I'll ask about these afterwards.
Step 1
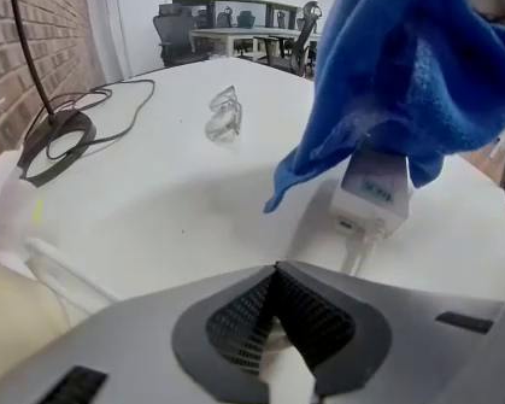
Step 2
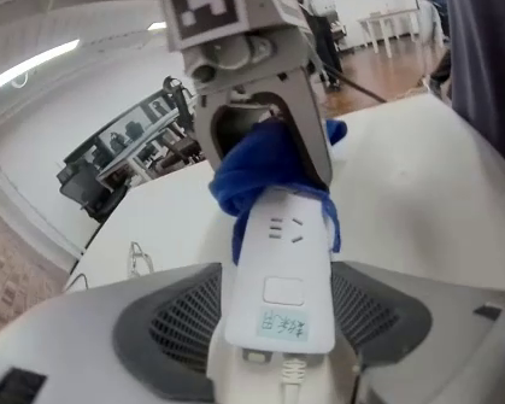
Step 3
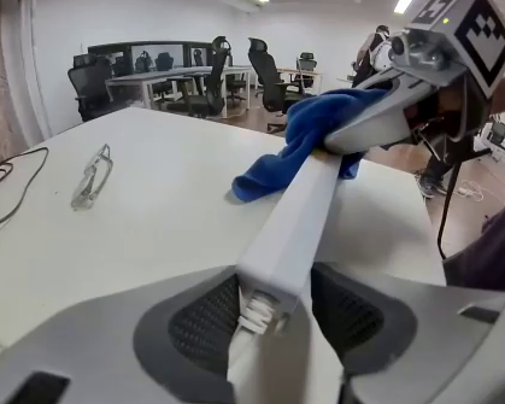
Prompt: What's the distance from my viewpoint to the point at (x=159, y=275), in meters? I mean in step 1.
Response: 0.114

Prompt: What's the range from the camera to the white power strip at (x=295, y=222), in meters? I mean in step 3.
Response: 0.101

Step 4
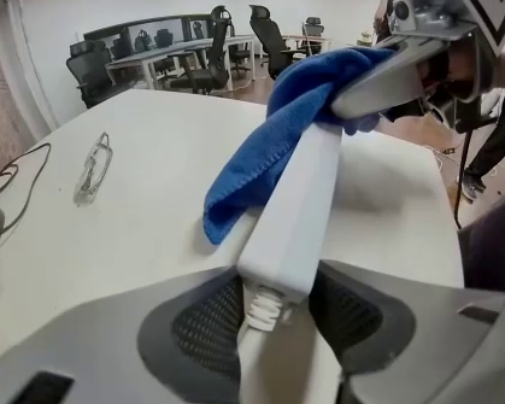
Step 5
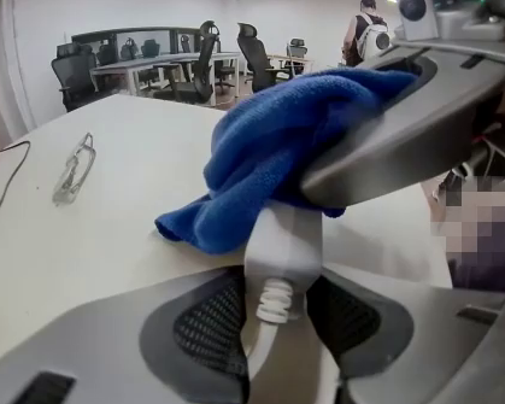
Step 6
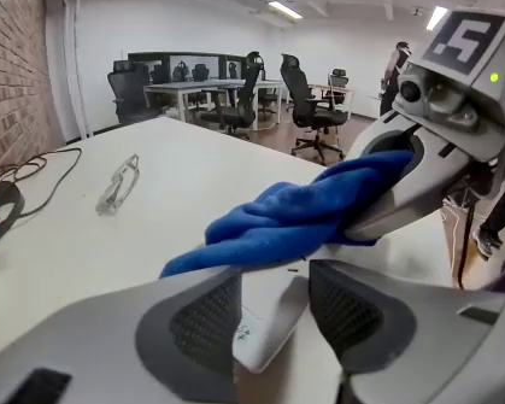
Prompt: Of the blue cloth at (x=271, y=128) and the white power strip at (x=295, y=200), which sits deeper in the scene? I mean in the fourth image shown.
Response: blue cloth

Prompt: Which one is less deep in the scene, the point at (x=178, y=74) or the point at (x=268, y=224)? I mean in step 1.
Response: point at (x=268, y=224)

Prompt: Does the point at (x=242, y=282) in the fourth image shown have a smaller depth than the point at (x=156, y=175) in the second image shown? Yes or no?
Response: yes

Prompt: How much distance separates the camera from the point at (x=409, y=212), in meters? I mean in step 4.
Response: 0.139

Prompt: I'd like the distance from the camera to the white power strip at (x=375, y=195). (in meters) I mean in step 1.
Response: 0.110

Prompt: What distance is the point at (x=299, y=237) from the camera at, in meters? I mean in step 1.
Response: 0.130

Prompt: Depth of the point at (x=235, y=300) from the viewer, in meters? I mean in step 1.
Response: 0.071

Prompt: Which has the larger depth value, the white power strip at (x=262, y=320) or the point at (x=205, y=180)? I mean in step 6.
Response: point at (x=205, y=180)

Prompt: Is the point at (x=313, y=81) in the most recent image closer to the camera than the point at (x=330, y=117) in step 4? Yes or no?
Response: no

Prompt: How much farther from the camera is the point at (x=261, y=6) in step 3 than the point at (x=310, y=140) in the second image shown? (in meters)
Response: 3.021

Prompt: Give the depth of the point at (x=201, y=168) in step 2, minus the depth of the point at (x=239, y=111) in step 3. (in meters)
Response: -2.641

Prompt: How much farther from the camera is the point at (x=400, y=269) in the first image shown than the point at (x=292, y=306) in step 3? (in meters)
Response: 0.024

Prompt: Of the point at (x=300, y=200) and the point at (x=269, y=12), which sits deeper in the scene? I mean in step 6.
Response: point at (x=269, y=12)

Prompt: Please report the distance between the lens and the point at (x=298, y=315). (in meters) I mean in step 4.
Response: 0.122

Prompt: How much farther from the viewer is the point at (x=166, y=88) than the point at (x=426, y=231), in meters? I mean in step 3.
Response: 2.789

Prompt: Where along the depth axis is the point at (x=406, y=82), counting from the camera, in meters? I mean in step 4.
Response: 0.082

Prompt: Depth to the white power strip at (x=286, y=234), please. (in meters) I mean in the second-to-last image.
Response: 0.086

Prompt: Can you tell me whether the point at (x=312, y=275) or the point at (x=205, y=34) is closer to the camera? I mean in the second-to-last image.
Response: point at (x=312, y=275)

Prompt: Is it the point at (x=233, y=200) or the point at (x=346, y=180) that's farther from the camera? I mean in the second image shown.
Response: point at (x=346, y=180)

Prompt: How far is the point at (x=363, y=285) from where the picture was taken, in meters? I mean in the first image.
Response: 0.071

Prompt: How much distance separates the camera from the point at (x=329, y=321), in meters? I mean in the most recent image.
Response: 0.081

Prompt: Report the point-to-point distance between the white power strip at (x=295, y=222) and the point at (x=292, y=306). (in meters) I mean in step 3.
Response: 0.044

